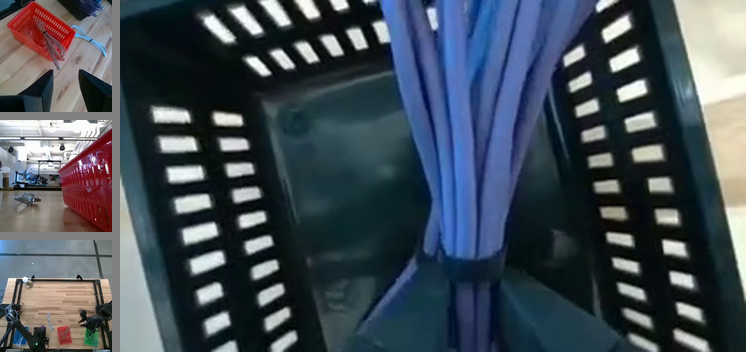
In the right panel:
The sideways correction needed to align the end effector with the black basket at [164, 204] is 2.4 inches left.
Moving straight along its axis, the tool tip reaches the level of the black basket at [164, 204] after 0.5 inches.
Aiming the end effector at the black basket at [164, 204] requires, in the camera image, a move up.
